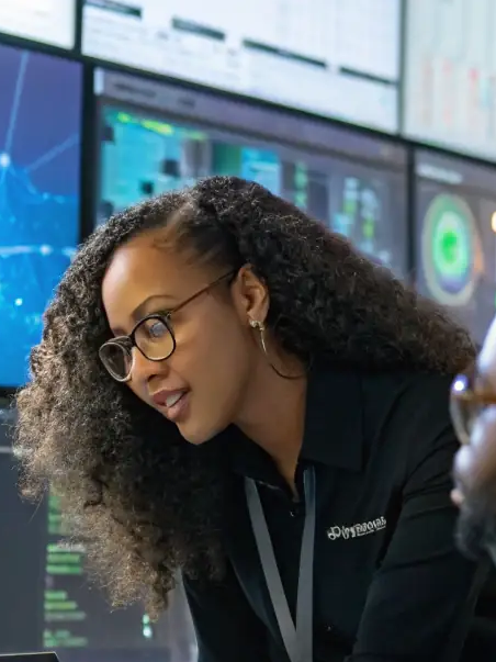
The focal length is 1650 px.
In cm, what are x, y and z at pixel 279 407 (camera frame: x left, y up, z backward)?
(-3, -8, -180)

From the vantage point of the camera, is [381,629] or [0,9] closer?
[381,629]

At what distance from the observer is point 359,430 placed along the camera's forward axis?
175cm

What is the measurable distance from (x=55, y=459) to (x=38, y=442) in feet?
0.19

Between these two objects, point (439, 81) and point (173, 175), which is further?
point (439, 81)

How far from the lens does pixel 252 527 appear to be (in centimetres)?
184

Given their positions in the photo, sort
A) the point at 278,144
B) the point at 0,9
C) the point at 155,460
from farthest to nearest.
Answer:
the point at 278,144
the point at 0,9
the point at 155,460

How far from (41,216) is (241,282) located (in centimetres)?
98

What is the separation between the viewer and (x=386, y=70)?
11.3 feet

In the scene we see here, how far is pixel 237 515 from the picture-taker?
1.86 meters

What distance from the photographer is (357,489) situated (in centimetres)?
175

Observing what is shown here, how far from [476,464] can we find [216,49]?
2055mm

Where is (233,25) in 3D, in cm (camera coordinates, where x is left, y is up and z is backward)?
(3, 57, -309)

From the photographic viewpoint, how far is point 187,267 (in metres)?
1.77

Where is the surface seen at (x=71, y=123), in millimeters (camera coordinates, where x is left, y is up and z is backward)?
(294, 346, -2770)

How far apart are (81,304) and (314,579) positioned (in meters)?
0.40

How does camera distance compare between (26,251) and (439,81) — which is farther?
(439,81)

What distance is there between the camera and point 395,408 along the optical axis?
1.75 metres

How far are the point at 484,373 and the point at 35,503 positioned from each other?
164cm

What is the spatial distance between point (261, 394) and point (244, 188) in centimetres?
26

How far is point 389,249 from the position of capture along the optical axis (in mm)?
3391

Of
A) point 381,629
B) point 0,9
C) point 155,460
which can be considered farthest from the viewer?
point 0,9

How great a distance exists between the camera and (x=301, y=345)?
1821 millimetres
